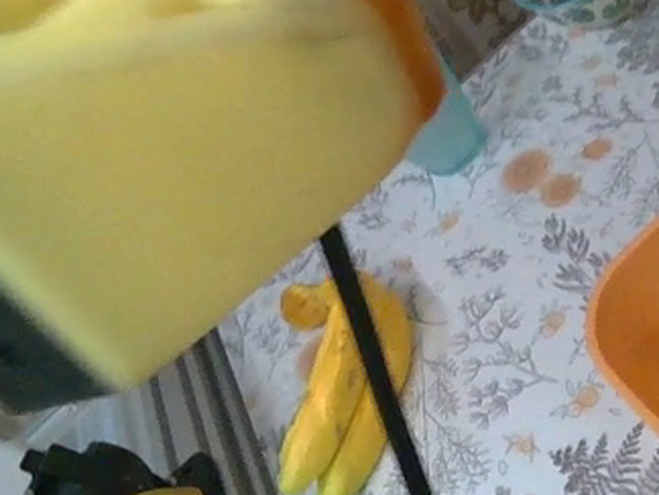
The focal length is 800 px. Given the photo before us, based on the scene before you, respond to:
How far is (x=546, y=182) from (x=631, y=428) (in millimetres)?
200

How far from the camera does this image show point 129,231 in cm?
6.5

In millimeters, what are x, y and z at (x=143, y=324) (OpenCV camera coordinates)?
(-16, 7, 71)

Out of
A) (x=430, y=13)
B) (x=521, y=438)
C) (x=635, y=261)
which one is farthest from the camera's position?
(x=430, y=13)

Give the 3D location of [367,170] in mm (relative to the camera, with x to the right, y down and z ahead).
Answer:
(3, -7, 67)

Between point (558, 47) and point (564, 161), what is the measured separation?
130mm

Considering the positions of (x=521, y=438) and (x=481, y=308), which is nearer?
(x=521, y=438)

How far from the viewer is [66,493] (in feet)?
1.424

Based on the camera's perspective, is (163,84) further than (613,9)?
No

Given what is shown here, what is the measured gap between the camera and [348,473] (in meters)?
0.476

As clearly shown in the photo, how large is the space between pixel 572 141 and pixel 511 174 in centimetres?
5.0

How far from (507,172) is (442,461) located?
8.66 inches

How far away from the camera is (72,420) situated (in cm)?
74.8

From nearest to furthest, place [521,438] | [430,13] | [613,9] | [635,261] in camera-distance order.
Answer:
[635,261]
[521,438]
[613,9]
[430,13]

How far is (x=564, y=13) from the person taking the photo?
1.854 feet

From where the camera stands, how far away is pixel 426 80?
6.6 cm

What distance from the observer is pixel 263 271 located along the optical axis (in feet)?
0.232

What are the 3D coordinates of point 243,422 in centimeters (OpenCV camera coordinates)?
(-6.2, 12.8, 60.1)

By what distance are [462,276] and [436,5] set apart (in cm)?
30.4

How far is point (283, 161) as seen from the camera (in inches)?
2.55

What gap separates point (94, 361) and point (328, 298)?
0.498 metres

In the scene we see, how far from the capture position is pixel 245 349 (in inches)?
25.63

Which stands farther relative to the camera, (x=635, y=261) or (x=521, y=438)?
(x=521, y=438)
